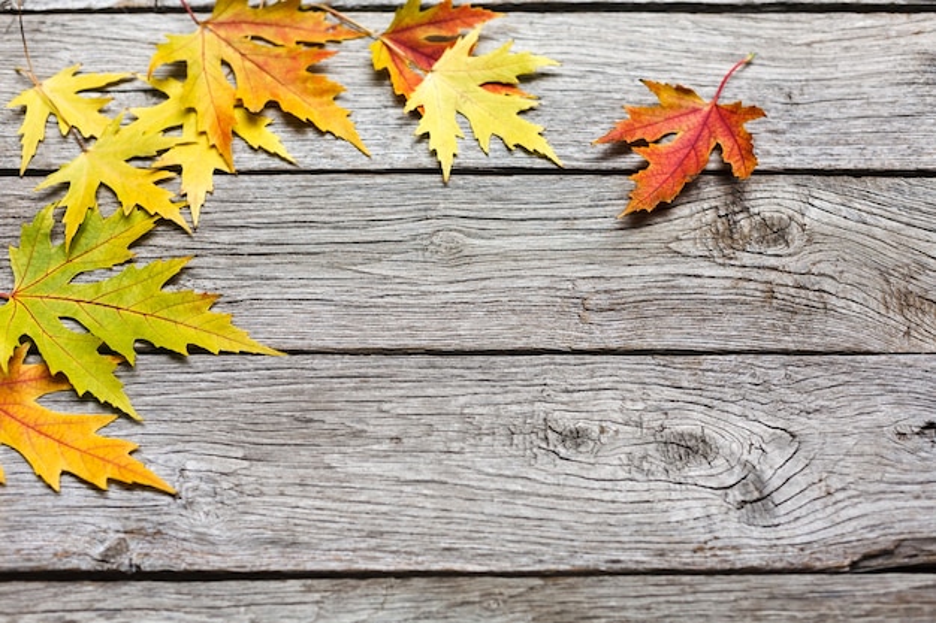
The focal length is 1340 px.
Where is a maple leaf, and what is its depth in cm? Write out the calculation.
Position in the image: (687, 141)
Endpoints: (631, 177), (755, 106)
Span in pixels = √((755 - 631)² + (177 - 106)²) = 143 px
True span ≈ 7.9 cm
Depth = focal length · true span / span in pixels = 1340 · 7.9 / 143 = 74.0 cm
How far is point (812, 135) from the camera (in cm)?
76.6
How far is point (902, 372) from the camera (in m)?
0.702
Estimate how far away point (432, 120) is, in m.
0.756
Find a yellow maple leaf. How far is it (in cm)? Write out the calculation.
Position in the image: (198, 142)
Endpoints: (130, 111), (293, 162)
Span in pixels = √((293 - 130)² + (162 - 111)²) = 171 px
True span ≈ 9.6 cm
Depth = focal length · true span / span in pixels = 1340 · 9.6 / 171 = 75.2 cm
